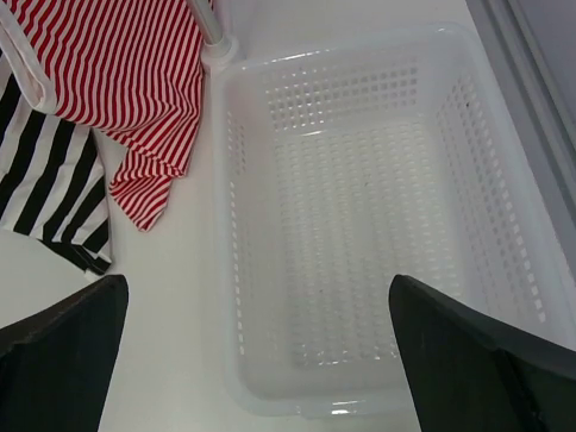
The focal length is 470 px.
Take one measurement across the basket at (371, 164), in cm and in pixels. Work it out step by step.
True size ≈ 27.3 cm
Edge pixels: (219, 256), (537, 190)
Size in pixels = √((537 − 219)² + (256 − 190)²) = 325 px
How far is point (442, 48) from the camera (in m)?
0.460
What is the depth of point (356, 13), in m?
0.615
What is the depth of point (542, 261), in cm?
35.8
